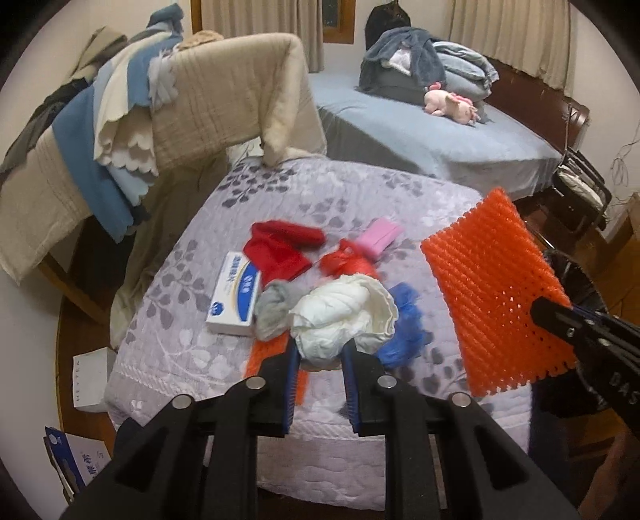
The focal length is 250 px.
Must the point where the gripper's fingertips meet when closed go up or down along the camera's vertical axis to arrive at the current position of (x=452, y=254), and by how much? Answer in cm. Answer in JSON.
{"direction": "up", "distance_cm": 5.0}

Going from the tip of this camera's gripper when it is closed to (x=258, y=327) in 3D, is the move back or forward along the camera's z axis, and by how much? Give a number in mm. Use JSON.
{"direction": "forward", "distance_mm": 100}

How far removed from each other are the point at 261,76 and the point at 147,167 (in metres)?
0.306

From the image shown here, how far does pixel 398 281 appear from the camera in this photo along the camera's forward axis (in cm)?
32.2

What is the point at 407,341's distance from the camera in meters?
0.232

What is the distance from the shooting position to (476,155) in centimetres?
72.1

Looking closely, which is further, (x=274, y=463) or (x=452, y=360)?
(x=452, y=360)

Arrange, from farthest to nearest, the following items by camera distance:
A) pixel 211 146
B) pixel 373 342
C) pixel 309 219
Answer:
pixel 211 146, pixel 309 219, pixel 373 342

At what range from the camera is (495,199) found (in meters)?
0.145

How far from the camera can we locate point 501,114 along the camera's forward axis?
4.471ft

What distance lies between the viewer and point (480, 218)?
0.157 metres

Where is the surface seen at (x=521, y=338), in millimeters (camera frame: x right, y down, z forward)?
(127, 41, 112)

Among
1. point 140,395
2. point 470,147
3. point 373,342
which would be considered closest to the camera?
point 373,342

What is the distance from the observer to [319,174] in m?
0.469

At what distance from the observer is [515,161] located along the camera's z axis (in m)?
0.840

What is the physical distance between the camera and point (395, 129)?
750 mm

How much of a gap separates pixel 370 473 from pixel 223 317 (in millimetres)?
229

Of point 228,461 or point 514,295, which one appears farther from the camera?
point 514,295

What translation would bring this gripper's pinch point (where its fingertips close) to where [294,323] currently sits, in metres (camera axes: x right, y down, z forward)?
(-0.011, -0.011, -0.019)

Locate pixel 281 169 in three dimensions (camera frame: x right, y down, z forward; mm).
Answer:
(-83, -220, 483)

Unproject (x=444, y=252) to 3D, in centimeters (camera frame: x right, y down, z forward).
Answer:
(10.0, -1.6, 17.9)

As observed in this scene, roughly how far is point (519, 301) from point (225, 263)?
1.015 feet

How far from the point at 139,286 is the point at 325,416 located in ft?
3.313

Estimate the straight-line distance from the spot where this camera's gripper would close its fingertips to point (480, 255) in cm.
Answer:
13.1

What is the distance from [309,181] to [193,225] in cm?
23.3

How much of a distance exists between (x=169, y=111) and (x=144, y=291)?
0.767 meters

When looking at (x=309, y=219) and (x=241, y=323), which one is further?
(x=309, y=219)
